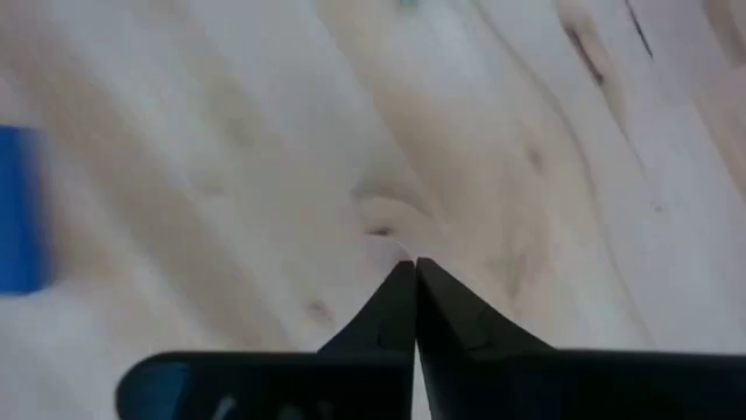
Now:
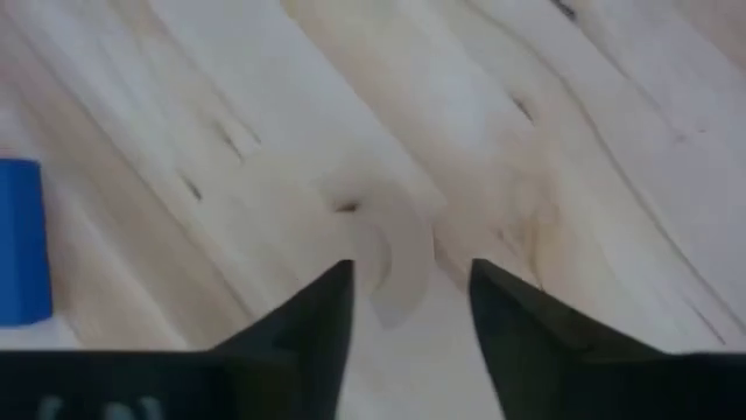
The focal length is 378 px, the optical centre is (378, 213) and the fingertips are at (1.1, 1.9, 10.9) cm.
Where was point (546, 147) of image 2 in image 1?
[546, 198]
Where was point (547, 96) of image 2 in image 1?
[558, 153]
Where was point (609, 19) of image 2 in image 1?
[631, 94]
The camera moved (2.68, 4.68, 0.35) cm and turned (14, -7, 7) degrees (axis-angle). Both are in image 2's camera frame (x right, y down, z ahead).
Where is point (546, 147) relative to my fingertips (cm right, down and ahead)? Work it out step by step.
Match in image 1: (546, 198)
Lens distortion: small
Without the rotation = (546, 198) rotated by (-14, 7, -7) degrees = (610, 268)
Disparity in y = 268 − 147 = 121 px
Pixels from centre = 268 − 213 = 55 px
Depth = (focal length × move down − pixels from centre × move ahead) / disparity = (378 × 4.68 − 55 × 0.35) / 121 = (1769.04 − 19.25) / 121 = 1749.79 / 121 = 14.5 cm
Right of the camera = (x − centre x) × depth / focal length = (546 − 378) × 14.5 / 378 = 6.4 cm
Down from the camera = (y − centre y) × depth / focal length = (147 − 213) × 14.5 / 378 = -2.5 cm
Offset = (right, down, depth) − fingertips = (6.4, -2.5, 14.5) − (1.1, 1.9, 10.9) = (5.3, -4.4, 3.6) cm
Would the fingertips close on that exact spot? no
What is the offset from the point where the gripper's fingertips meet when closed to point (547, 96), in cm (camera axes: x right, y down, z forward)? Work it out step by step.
Match in image 1: (558, 153)
Lens distortion: small
Without the rotation = (558, 153) rotated by (-14, 7, -7) degrees = (611, 219)
Disparity in y = 219 − 96 = 123 px
Pixels from centre = 219 − 213 = 6 px
Depth = (focal length × move down − pixels from centre × move ahead) / disparity = (378 × 4.68 − 6 × 0.35) / 123 = (1769.04 − 2.1) / 123 = 1766.94 / 123 = 14.4 cm
Right of the camera = (x − centre x) × depth / focal length = (547 − 378) × 14.4 / 378 = 6.4 cm
Down from the camera = (y − centre y) × depth / focal length = (96 − 213) × 14.4 / 378 = -4.5 cm
Offset = (right, down, depth) − fingertips = (6.4, -4.5, 14.4) − (1.1, 1.9, 10.9) = (5.3, -6.4, 3.5) cm
Would the fingertips close on that exact spot? no
